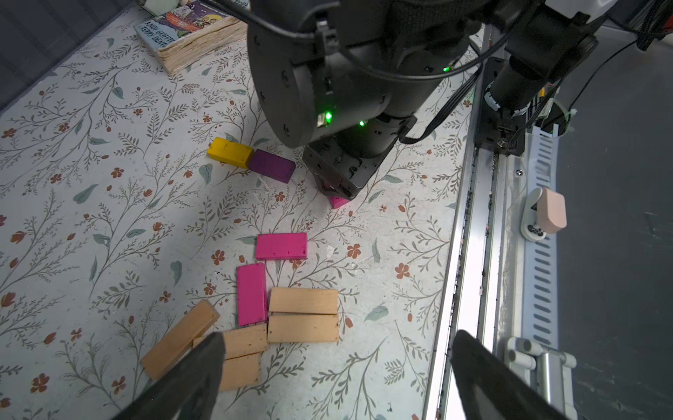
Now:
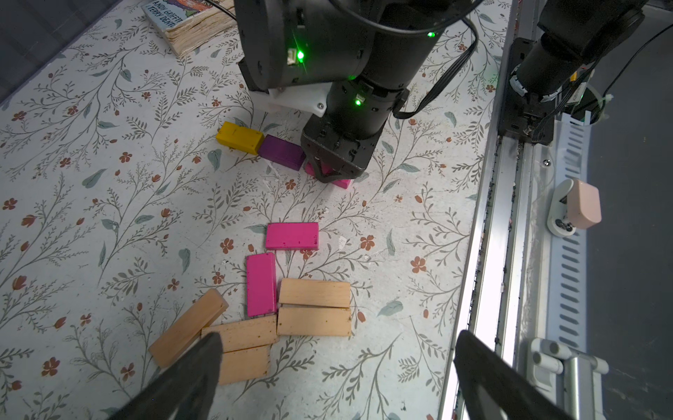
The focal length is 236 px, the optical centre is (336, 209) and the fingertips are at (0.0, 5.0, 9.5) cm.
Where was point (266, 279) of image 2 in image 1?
[256, 288]
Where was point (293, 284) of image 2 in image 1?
[283, 293]
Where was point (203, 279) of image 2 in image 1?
[195, 290]
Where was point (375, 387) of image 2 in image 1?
[363, 390]
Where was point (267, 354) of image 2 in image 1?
[258, 362]
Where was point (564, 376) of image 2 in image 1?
[536, 372]
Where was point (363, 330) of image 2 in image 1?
[350, 336]
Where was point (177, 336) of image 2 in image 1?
[169, 347]
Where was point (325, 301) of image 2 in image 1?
[314, 308]
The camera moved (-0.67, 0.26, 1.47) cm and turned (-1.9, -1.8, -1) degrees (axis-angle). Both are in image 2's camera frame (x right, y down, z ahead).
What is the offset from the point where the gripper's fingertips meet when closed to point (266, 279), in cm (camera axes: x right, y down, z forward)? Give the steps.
Match in image 1: (256, 288)
Lens distortion: small
With the camera's turn undone = (256, 288) rotated by (1.9, 1.8, 1) degrees = (264, 277)
Shift in x = 264 - 266 = -2 px, too small to triangulate
Estimated depth ~ 25.6 cm
Right of the camera ~ -7.6 cm
Down from the camera ~ 7.2 cm
From the fingertips = (right, down, depth) - fingertips = (-7.6, 7.2, 25.6) - (0.0, 5.0, 9.5) = (-7.6, 2.2, 16.1) cm
Would the fingertips close on that exact spot? no
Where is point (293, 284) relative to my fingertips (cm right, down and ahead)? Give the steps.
Match in image 1: (283, 293)
Lens distortion: small
With the camera's turn undone = (283, 293) rotated by (1.9, 1.8, 1) degrees = (290, 283)
Shift in x = 290 - 293 = -3 px, too small to triangulate
Estimated depth ~ 25.4 cm
Right of the camera ~ -4.6 cm
Down from the camera ~ 7.6 cm
From the fingertips = (right, down, depth) - fingertips = (-4.6, 7.6, 25.4) - (0.0, 5.0, 9.5) = (-4.6, 2.6, 15.9) cm
Would the fingertips close on that exact spot? no
